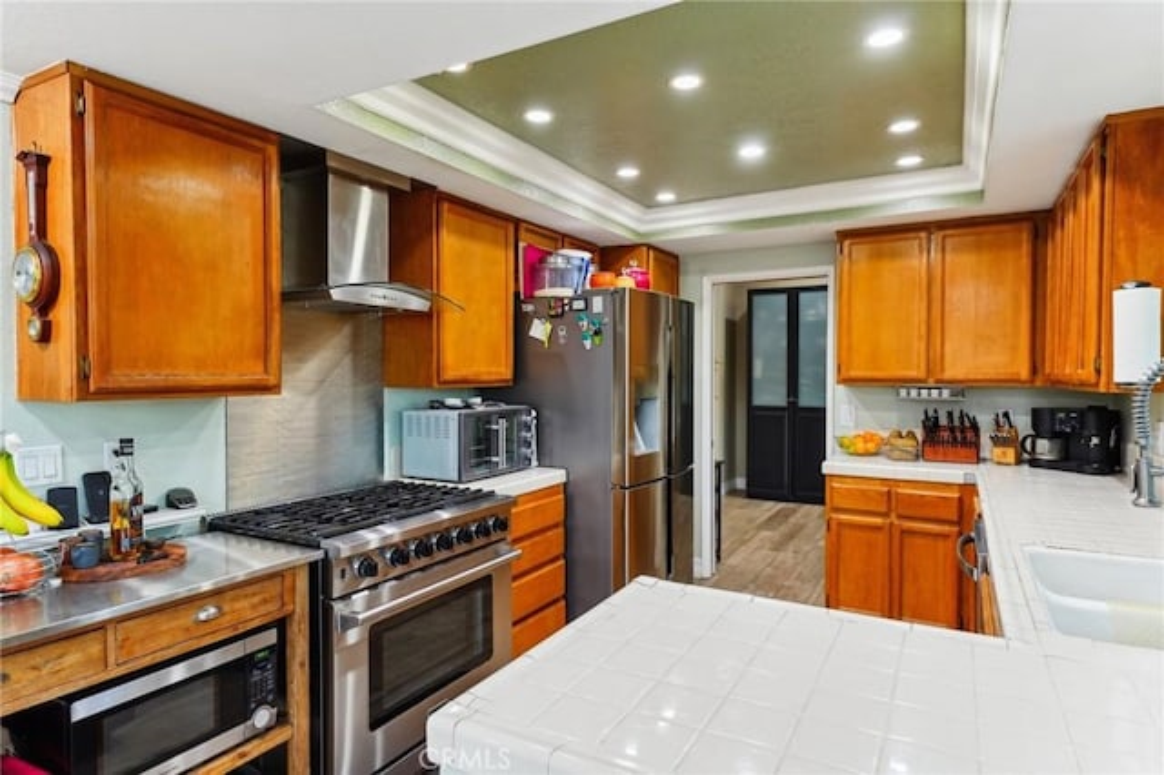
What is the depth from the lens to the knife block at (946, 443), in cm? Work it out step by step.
Opposite edges: (921, 444), (980, 446)
Actual size across the view ≈ 31.8 cm
Apparent size = √((980 - 921)² + (446 - 444)²) = 59 px
Focal length ≈ 680 px
Distance from the camera = focal length × actual size / apparent size = 680 × 31.8 / 59 = 366.5 cm
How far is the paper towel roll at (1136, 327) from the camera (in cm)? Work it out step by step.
Opposite edges: (1136, 281), (1136, 384)
Actual size across the view ≈ 30.1 cm
Apparent size = 384 - 281 = 103 px
Distance from the camera = focal length × actual size / apparent size = 680 × 30.1 / 103 = 198.7 cm
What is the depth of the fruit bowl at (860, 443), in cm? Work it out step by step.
Opposite edges: (837, 443), (884, 443)
Actual size across the view ≈ 27.0 cm
Apparent size = 884 - 837 = 47 px
Distance from the camera = focal length × actual size / apparent size = 680 × 27.0 / 47 = 390.6 cm
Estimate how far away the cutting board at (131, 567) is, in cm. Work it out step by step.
Opposite edges: (62, 581), (187, 551)
Actual size across the view ≈ 33.6 cm
Apparent size = √((187 - 62)² + (581 - 551)²) = 129 px
Distance from the camera = focal length × actual size / apparent size = 680 × 33.6 / 129 = 177.1 cm
